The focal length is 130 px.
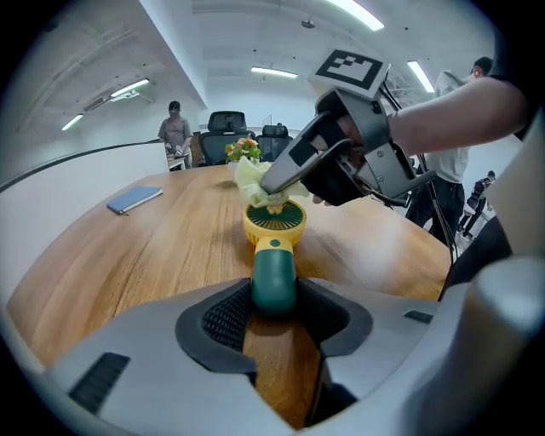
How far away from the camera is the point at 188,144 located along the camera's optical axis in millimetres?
1801

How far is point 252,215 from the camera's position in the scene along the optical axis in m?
0.137

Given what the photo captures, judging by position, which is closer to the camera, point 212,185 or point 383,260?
point 383,260

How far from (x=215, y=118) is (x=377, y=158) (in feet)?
4.089

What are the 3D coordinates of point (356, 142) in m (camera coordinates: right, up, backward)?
(0.078, 0.070, -0.098)

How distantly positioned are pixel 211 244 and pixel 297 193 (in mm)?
131

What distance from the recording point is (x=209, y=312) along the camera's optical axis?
0.052 meters

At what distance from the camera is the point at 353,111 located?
80 millimetres

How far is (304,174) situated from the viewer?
0.128 m

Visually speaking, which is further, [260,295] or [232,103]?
[232,103]

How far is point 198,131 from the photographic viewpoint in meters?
3.451

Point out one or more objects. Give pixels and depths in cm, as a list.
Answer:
- dark green handle (273, 281): 9.3 cm
- fan (273, 247): 11.1 cm

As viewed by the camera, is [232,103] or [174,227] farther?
[232,103]

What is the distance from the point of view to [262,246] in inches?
4.47

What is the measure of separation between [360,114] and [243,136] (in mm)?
1225

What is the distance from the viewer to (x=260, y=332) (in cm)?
7.9

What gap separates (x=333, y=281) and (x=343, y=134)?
5.68 inches

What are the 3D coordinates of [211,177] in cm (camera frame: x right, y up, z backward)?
(-25.1, 16.6, -49.3)
